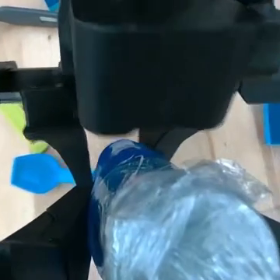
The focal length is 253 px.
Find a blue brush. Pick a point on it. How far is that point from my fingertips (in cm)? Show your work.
Where the fingertips would meet: pixel (135, 186), depth ≈ 11.0 cm
Blue brush: pixel (37, 172), depth ≈ 24.7 cm
Ahead = object depth - fingertip depth = 24.7 - 11.0 = 13.7 cm
Right of the fingertips ≈ -8.4 cm
Down from the fingertips ≈ 1.1 cm
Straight-line distance = √(ahead² + right² + down²) = √(13.7² + (-8.4)² + 1.1²) = 16.1 cm
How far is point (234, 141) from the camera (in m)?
0.246
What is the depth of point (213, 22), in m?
0.065
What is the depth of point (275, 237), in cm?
5.9
